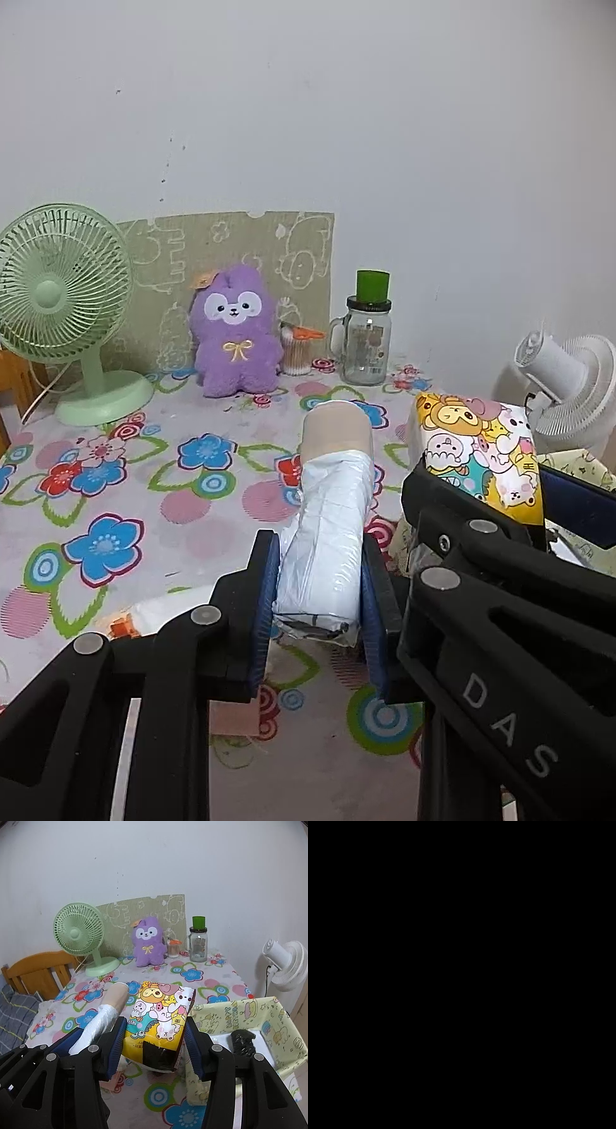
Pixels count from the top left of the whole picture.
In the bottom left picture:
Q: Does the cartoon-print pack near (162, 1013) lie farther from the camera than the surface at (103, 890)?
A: no
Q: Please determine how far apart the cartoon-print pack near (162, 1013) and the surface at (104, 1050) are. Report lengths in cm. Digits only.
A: 5.5
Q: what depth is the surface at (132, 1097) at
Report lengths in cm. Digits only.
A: 18.9
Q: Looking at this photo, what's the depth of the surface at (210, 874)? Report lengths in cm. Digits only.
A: 52.2
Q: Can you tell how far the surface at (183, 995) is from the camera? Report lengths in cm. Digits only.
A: 11.9
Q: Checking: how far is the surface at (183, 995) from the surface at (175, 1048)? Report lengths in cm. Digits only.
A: 4.4
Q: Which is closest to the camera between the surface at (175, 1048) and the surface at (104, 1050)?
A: surface at (104, 1050)
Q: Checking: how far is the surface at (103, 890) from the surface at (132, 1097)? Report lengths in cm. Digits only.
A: 76.3
